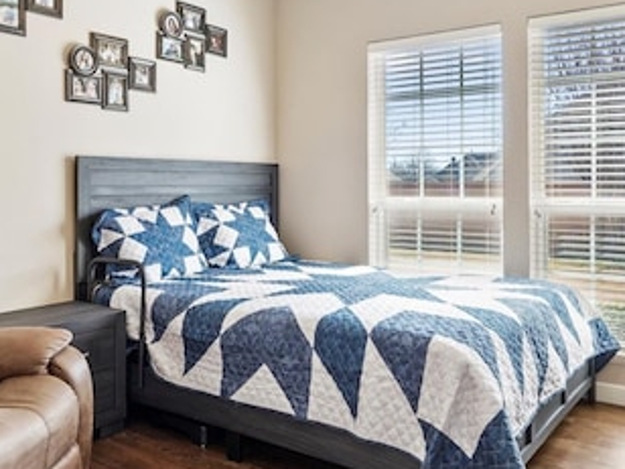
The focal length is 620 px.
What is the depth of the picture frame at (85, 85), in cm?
327.1
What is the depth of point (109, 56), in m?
3.420
